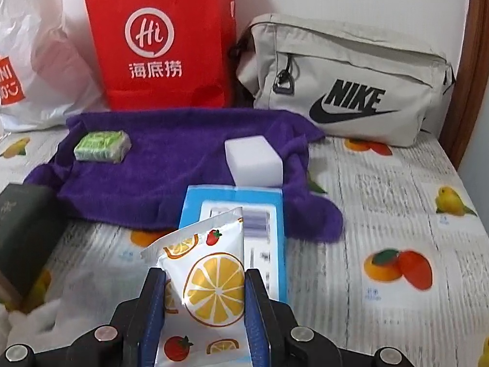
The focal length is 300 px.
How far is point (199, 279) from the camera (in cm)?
11.3
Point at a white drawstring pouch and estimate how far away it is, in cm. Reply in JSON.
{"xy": [40, 80], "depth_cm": 42.8}
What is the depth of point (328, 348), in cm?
7.0
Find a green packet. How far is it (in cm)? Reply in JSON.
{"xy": [96, 145], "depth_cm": 40.4}
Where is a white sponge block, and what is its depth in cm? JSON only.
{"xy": [255, 163], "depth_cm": 31.3}
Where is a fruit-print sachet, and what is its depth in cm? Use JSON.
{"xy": [201, 257], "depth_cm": 11.7}
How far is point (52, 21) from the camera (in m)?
0.398
